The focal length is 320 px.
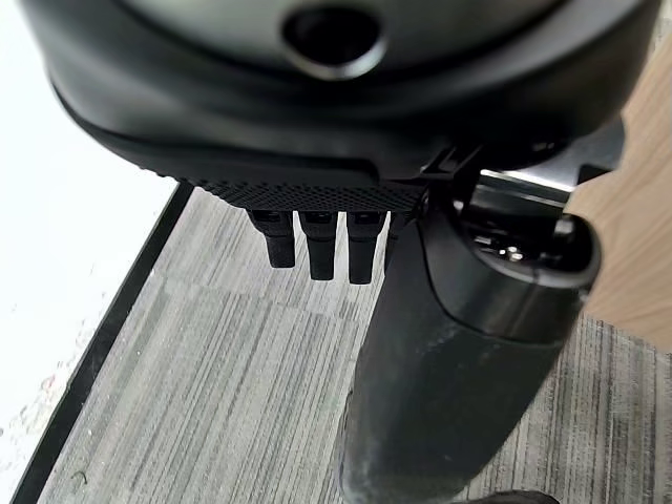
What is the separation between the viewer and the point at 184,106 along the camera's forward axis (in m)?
0.049

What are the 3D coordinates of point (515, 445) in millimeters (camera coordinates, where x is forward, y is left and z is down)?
(436, -225, 251)

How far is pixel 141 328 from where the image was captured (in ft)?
1.706

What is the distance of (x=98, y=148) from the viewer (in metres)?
0.487

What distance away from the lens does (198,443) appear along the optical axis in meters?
0.452

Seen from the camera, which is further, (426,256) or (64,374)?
(64,374)

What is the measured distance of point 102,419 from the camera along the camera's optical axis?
47.7cm

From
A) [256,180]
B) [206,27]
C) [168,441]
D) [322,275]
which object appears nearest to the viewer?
[206,27]

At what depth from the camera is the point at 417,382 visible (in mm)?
64

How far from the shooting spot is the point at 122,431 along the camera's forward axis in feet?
1.538

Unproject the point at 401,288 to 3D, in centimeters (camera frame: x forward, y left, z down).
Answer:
(6.5, -1.0, 0.5)

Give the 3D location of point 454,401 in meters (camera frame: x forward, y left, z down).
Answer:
(0.063, -0.021, 0.028)

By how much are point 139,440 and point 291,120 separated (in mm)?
582

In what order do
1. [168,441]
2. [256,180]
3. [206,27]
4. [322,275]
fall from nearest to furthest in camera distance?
[206,27] < [256,180] < [322,275] < [168,441]

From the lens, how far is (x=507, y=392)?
0.060 m

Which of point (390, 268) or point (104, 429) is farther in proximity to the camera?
point (104, 429)

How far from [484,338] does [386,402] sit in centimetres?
2.8

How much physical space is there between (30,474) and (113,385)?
15.5 centimetres

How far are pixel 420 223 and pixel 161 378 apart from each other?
556mm

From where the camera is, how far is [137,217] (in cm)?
56.0

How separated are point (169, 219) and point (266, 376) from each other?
342 mm

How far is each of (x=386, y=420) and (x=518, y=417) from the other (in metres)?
0.027

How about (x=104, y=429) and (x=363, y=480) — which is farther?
(x=104, y=429)
